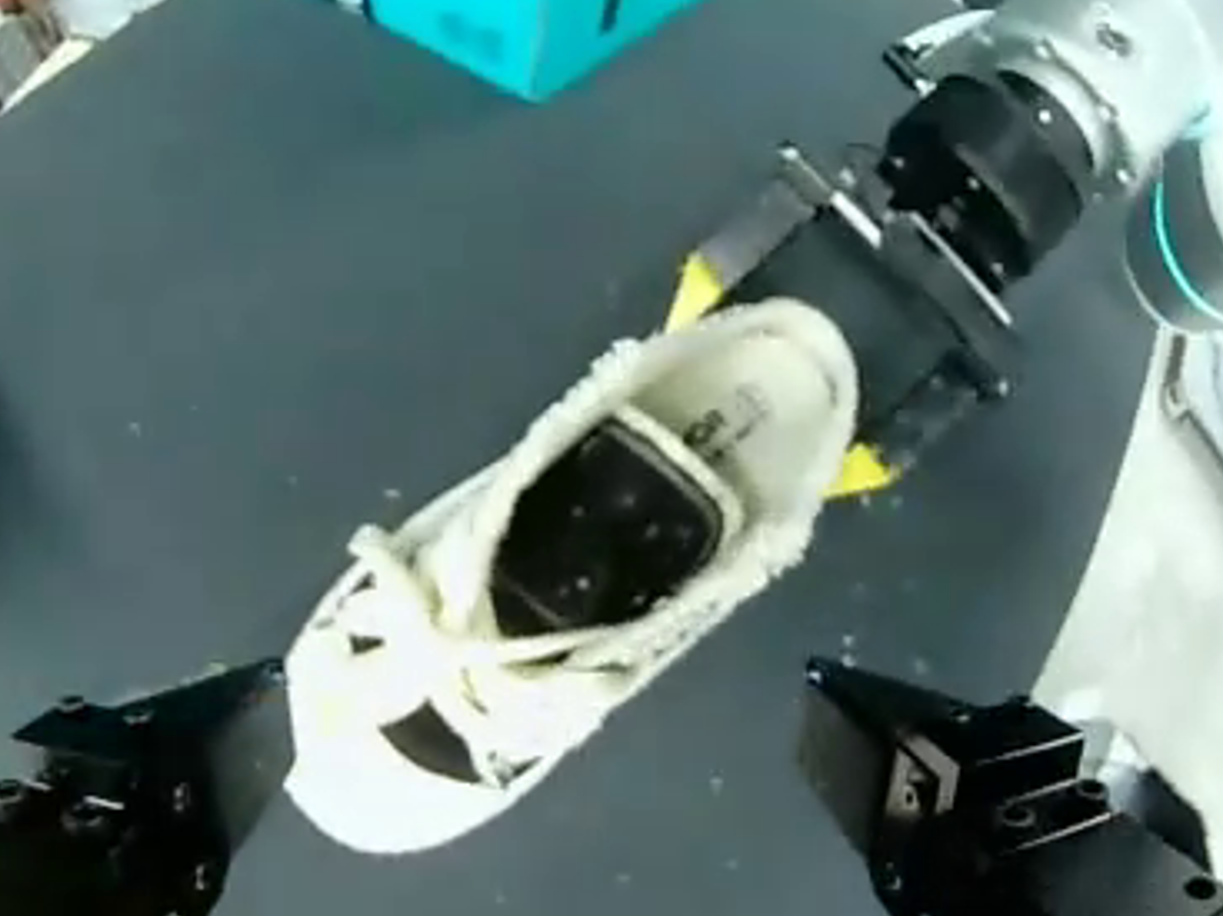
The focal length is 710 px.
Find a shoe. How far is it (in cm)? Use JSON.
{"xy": [481, 634], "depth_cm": 18.3}
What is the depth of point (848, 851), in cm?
23.8
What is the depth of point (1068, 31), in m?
0.181
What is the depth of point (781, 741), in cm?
25.3
